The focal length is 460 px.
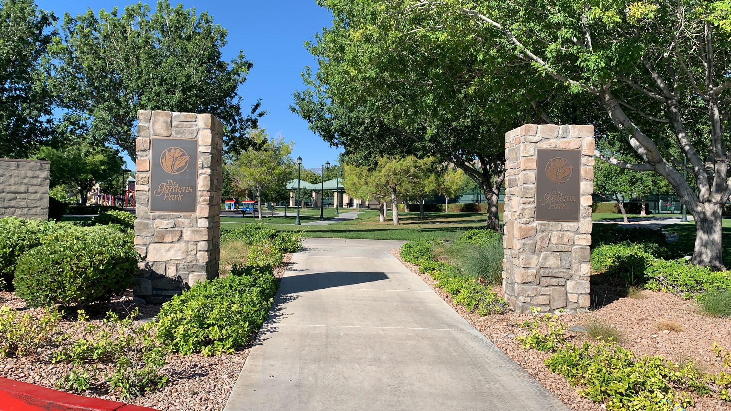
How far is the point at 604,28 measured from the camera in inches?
364

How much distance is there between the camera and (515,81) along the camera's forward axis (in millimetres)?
10625

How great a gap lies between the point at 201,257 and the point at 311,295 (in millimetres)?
1980

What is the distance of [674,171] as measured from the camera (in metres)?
9.87

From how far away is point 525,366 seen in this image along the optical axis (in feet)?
16.0

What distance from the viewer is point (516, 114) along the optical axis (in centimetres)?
1184

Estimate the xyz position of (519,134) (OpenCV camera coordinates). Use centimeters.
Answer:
(232, -107, 699)

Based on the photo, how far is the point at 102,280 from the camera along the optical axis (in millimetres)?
5695

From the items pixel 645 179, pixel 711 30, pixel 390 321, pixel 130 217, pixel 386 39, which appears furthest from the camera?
pixel 645 179

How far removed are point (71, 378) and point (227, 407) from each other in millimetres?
1277

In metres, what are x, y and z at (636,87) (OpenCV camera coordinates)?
(5.61, -2.45, 9.62)

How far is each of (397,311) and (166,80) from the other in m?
11.5

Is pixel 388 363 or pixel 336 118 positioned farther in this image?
pixel 336 118

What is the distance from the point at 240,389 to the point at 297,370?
64 centimetres

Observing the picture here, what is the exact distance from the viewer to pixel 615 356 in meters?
4.64

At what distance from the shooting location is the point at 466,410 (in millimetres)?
3807

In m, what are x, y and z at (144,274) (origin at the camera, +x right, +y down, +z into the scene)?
(-3.24, 1.01, 6.81)

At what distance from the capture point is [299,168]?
33844 millimetres

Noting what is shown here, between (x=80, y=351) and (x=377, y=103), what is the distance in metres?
11.3

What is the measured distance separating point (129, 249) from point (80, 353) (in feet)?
7.63

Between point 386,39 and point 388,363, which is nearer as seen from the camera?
point 388,363

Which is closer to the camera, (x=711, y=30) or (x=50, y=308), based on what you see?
(x=50, y=308)

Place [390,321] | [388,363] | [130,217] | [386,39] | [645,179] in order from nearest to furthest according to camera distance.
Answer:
[388,363], [390,321], [386,39], [130,217], [645,179]
